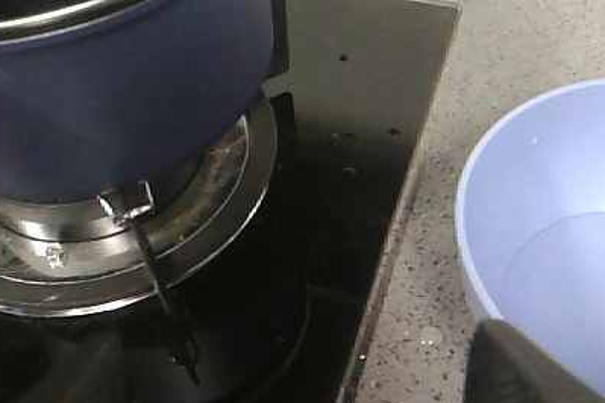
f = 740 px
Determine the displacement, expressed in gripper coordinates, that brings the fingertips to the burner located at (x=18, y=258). 4.7 in to the left, 2.9 in down, 7.5 in forward.
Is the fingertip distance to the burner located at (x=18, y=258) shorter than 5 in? No.
